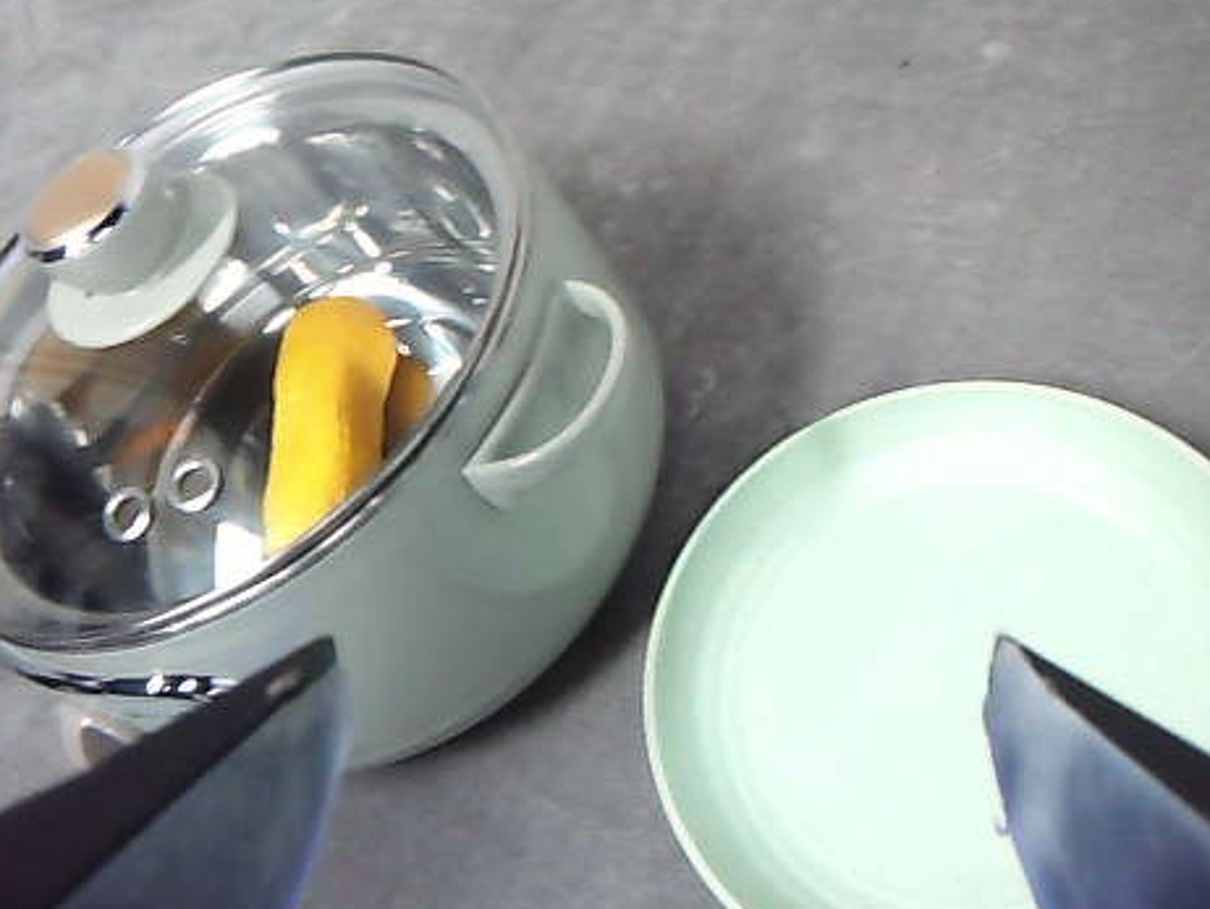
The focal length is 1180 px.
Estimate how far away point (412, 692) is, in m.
0.381
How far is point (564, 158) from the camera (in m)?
0.590
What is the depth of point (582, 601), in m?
0.411
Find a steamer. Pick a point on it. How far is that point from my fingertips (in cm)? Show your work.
Where the fingertips would meet: at (666, 667), depth ~ 13.4 cm
Steamer: at (464, 519), depth ~ 35.3 cm
Ahead = object depth - fingertip depth = 35.3 - 13.4 = 21.9 cm
Right of the fingertips ~ -6.1 cm
Down from the fingertips ~ -0.2 cm
Distance = sqrt(ahead**2 + right**2 + down**2) = sqrt(21.9**2 + (-6.1)**2 + (-0.2)**2) = 22.7 cm
